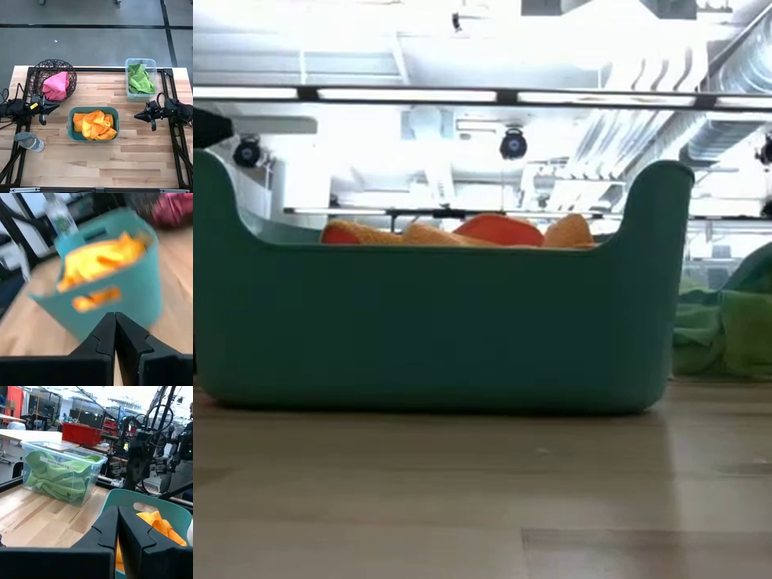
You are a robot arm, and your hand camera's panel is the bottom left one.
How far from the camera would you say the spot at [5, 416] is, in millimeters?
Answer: Relative to the camera, the spot at [5, 416] sits at a depth of 3090 mm.
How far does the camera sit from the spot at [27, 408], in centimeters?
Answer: The spot at [27, 408] appears at a camera distance of 507.9 cm.
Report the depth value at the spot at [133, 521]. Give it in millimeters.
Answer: Relative to the camera, the spot at [133, 521] sits at a depth of 80 mm.
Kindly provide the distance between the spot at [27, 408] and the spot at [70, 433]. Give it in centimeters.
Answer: The Euclidean distance from the spot at [27, 408] to the spot at [70, 433] measures 371.8 cm.
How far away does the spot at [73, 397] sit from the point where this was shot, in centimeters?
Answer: The camera is separated from the spot at [73, 397] by 504.3 cm.
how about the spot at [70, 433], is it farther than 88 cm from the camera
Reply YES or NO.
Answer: YES.
